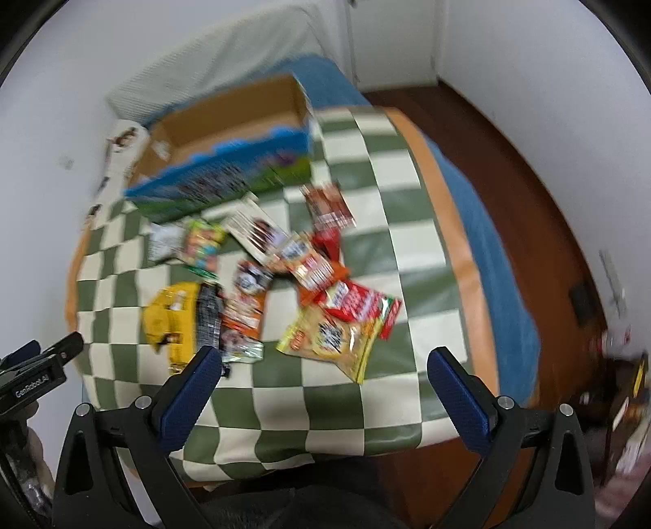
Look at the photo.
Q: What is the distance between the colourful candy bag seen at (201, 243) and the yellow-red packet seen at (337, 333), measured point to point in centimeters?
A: approximately 26.1 centimeters
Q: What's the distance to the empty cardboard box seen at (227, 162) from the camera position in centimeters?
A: approximately 33.0 centimeters
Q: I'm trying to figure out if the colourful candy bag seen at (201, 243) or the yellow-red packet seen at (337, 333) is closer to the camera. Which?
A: the yellow-red packet
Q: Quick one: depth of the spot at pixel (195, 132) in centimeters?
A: approximately 46.9 centimeters
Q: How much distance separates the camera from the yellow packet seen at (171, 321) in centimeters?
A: approximately 33.5 centimeters
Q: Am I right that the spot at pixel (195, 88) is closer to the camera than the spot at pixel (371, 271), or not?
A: no
